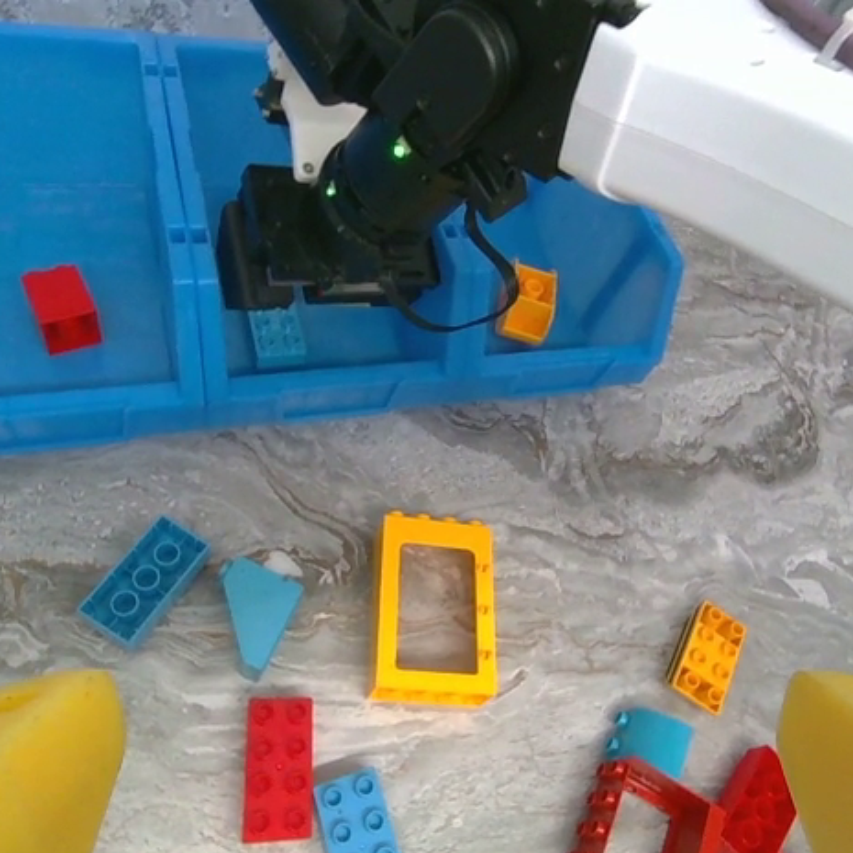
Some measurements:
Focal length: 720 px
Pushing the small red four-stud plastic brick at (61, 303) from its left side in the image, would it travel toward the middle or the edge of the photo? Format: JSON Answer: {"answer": "the middle"}
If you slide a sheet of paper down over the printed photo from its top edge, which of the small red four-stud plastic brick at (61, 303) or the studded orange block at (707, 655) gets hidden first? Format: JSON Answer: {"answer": "the small red four-stud plastic brick"}
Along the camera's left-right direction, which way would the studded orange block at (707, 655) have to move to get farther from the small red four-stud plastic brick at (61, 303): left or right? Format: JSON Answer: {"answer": "right"}
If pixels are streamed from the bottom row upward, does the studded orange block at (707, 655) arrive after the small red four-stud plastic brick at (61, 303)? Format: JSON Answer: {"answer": "no"}
